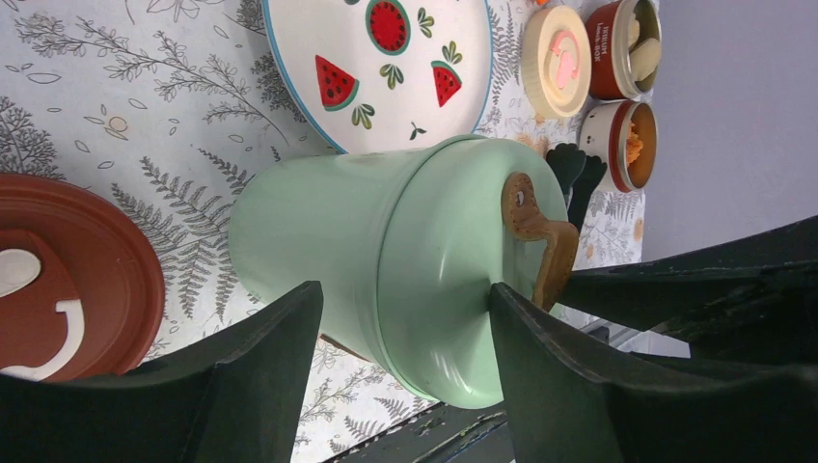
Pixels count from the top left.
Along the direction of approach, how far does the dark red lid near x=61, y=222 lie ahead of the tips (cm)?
Approximately 4.1 centimetres.
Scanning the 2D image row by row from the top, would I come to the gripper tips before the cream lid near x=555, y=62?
No.
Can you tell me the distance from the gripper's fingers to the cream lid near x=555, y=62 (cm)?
Approximately 38.2 centimetres.
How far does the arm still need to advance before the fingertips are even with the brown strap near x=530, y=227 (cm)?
Approximately 1.4 centimetres.
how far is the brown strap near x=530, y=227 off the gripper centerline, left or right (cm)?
Right: 4.4 centimetres.
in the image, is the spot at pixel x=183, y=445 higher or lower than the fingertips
Lower.
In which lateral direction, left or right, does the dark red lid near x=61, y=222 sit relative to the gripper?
Left.
